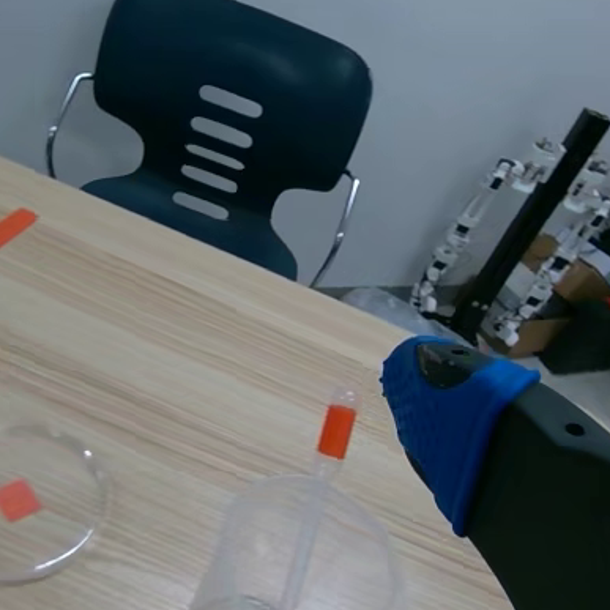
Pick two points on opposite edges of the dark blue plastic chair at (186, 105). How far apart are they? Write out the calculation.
Real size ≈ 46.5 cm
Endpoints: (95, 66), (355, 178)
Size in pixels = √((355 − 95)² + (178 − 66)²) = 283 px
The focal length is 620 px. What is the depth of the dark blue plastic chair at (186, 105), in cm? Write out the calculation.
Distance = focal length × real size / size in pixels = 620 × 46.5 / 283 = 101.9 cm
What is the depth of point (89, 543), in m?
0.31
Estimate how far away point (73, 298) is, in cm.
44.9
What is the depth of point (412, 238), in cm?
181.3
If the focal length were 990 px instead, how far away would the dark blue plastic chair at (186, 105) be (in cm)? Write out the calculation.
Distance = focal length × real size / size in pixels = 990 × 46.5 / 283 = 162.7 cm
